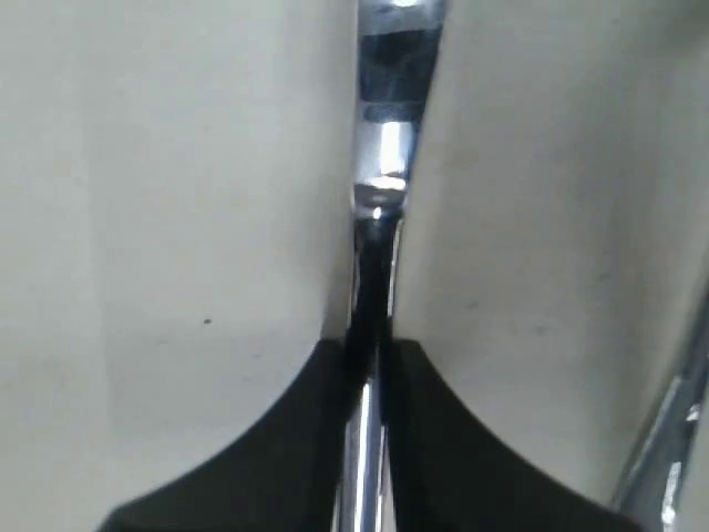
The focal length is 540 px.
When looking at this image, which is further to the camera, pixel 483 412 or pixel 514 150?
pixel 483 412

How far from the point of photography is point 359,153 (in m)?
0.101

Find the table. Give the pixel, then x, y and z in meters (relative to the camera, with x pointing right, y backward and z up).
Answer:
(167, 222), at (-0.039, -0.116, 0.005)

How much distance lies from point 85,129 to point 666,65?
0.109 metres

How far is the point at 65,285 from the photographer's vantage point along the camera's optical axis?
4.92 inches

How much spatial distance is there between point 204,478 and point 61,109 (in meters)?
0.083

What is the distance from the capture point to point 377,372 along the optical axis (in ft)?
0.381

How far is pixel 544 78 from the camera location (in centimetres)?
9.8

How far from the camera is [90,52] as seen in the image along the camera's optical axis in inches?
4.18

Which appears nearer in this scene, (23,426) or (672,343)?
(672,343)

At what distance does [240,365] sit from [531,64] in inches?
3.46

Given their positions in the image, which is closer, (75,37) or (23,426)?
(75,37)

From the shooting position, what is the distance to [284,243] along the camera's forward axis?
0.115 meters

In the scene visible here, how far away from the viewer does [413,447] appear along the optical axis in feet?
0.267

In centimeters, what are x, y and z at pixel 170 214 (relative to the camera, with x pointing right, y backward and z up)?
(-3.9, -11.6, 0.6)

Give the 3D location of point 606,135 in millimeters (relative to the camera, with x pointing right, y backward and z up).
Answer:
(46, -100, 20)

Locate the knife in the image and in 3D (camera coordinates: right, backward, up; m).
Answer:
(388, 145), at (0.006, -0.100, 0.018)

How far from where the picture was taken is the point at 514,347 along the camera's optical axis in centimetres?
11.7

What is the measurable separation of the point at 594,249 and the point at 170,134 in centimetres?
8.7
